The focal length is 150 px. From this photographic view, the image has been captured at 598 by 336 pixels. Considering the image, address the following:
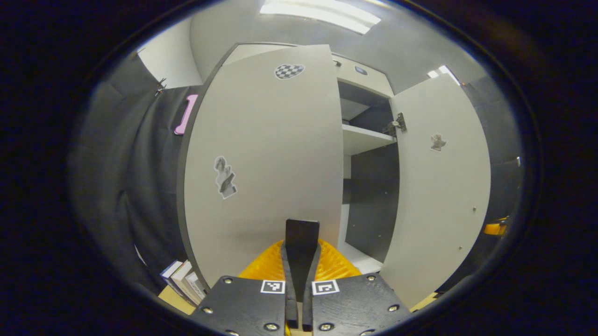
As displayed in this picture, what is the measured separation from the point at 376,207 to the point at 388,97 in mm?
394

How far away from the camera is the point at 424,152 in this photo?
245 millimetres

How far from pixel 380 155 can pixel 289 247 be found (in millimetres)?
413

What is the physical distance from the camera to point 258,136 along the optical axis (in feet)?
0.668

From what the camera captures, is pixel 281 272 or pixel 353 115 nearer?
pixel 281 272

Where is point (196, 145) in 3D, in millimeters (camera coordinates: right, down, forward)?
(-164, -45, 198)

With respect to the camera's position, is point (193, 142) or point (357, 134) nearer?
point (193, 142)

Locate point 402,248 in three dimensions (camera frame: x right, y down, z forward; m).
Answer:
(0.271, 0.228, 0.259)

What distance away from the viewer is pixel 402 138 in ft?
1.027

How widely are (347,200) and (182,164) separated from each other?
0.572 metres

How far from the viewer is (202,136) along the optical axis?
0.201 meters

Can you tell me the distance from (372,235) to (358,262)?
12.1 centimetres

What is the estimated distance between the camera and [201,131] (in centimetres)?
20.1

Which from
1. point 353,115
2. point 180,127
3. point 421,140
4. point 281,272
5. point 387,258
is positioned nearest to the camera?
point 281,272

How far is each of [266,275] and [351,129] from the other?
1.102ft

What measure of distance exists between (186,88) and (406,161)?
4.175 ft

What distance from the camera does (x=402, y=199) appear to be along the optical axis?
30.9 centimetres

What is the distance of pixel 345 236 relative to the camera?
0.569 metres

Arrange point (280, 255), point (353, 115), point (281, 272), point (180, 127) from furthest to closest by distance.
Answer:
point (180, 127) > point (353, 115) > point (280, 255) > point (281, 272)

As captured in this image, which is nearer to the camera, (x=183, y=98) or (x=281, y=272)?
(x=281, y=272)

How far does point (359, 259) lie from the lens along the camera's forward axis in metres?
0.408

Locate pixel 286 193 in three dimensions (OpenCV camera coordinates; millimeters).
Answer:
(-15, 35, 196)

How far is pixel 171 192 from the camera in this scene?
552 millimetres
